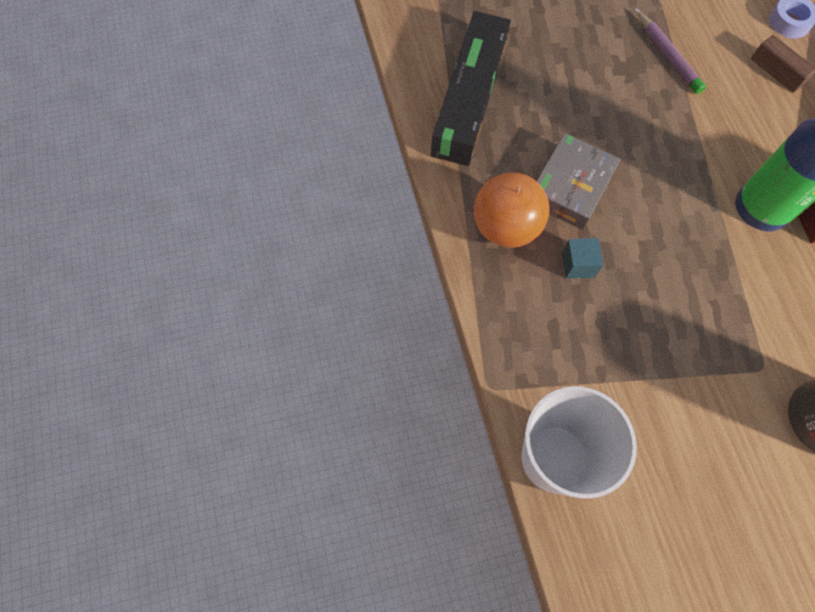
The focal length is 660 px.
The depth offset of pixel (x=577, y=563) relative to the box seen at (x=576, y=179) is -119 millimeters.
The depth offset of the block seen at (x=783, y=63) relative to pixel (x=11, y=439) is -474 millimeters.
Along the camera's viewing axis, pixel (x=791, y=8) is 838 millimeters out.
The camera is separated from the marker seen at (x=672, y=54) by 799 millimeters.
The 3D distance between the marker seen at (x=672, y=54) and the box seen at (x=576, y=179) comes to 233 millimeters.
